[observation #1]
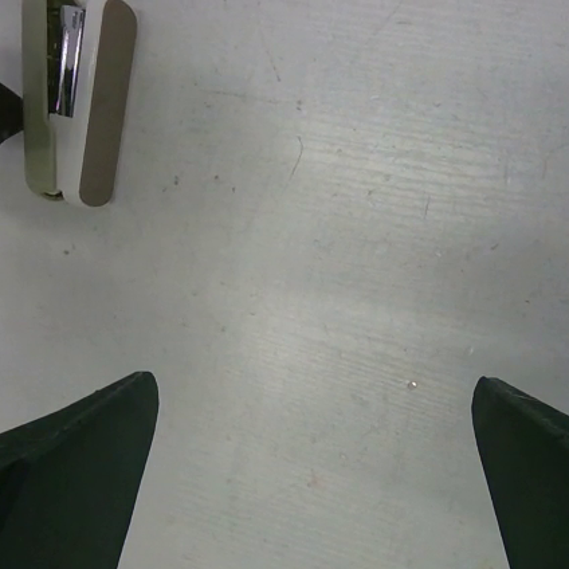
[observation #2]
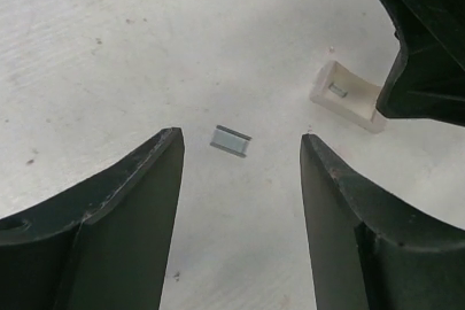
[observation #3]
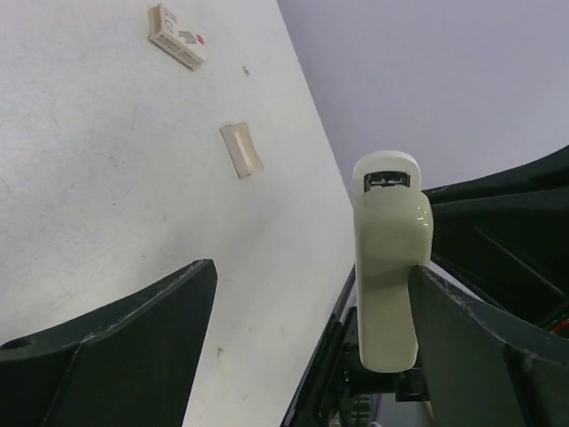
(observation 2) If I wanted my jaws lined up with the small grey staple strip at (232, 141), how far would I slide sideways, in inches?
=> 0.4 in to the left
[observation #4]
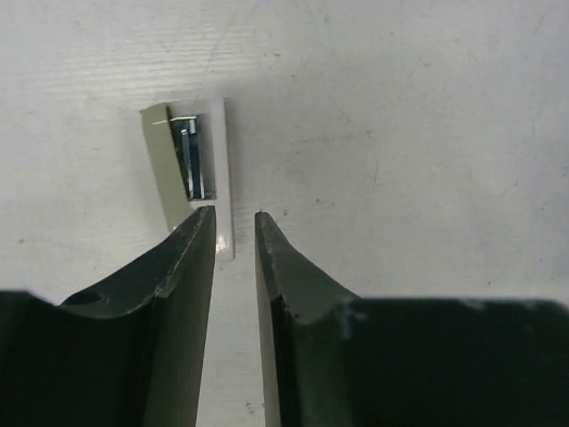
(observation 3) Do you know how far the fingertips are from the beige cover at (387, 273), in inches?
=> 1.1 in
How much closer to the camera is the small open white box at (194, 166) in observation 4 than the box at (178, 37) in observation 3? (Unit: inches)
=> 2.9 in
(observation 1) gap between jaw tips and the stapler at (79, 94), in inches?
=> 8.1 in
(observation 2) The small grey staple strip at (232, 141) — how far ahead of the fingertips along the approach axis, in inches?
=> 3.1 in
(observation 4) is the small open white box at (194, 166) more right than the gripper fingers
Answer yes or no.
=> No
